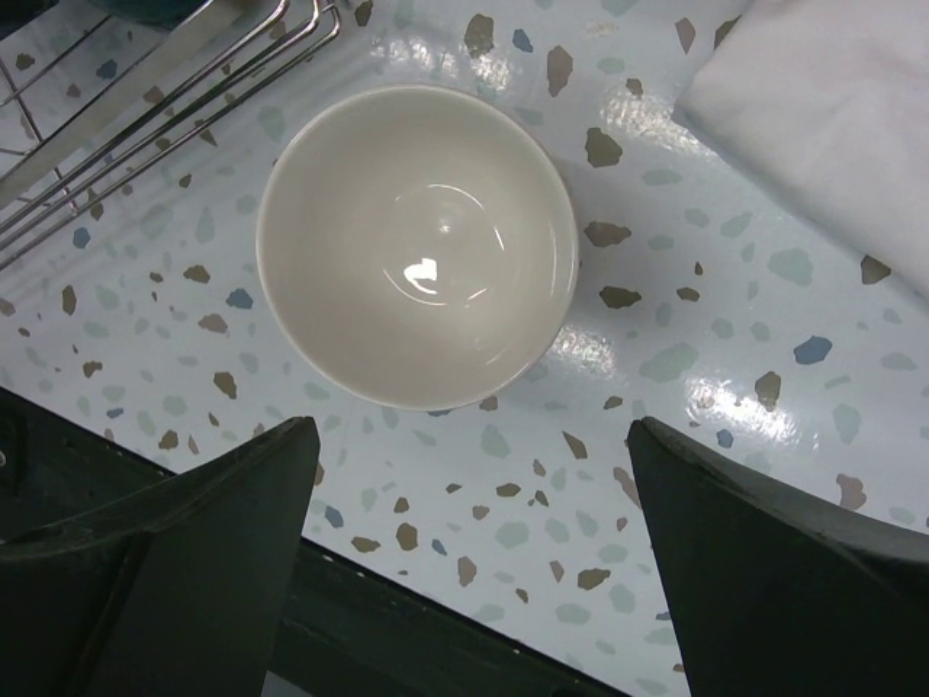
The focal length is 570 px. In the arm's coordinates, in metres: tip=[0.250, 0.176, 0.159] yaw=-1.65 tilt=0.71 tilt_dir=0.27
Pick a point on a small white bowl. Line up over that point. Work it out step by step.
Small white bowl: pixel (417, 228)
Spot straight below the gripper: (523, 370)
Offset right in the picture ≈ -0.059 m
Offset up in the picture ≈ 0.051 m
Picture right, in the arm's axes = (cos(yaw), sin(yaw)) = (cos(-1.65), sin(-1.65)) = (-0.079, -0.997)
Picture up, in the arm's axes = (-sin(yaw), cos(yaw)) = (0.997, -0.079)
Move = offset right * picture right + offset up * picture up = -0.059 * (-0.079, -0.997) + 0.051 * (0.997, -0.079) = (0.056, 0.055) m
Goal = tip + move = (0.250, 0.176) + (0.056, 0.055) = (0.306, 0.231) m
Distance to move = sqrt(0.056^2 + 0.055^2) = 0.078 m
Already lined up (within 0.02 m)? 0.078 >= 0.02, so no
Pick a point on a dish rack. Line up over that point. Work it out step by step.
Dish rack: pixel (182, 112)
Spot straight below the gripper: (523, 370)
Offset right in the picture ≈ -0.211 m
Offset up in the picture ≈ 0.116 m
Picture right, in the arm's axes = (cos(yaw), sin(yaw)) = (cos(-1.65), sin(-1.65)) = (-0.079, -0.997)
Picture up, in the arm's axes = (-sin(yaw), cos(yaw)) = (0.997, -0.079)
Move = offset right * picture right + offset up * picture up = -0.211 * (-0.079, -0.997) + 0.116 * (0.997, -0.079) = (0.132, 0.201) m
Goal = tip + move = (0.250, 0.176) + (0.132, 0.201) = (0.382, 0.377) m
Distance to move = sqrt(0.132^2 + 0.201^2) = 0.240 m
Already lined up (within 0.02 m)? 0.240 >= 0.02, so no
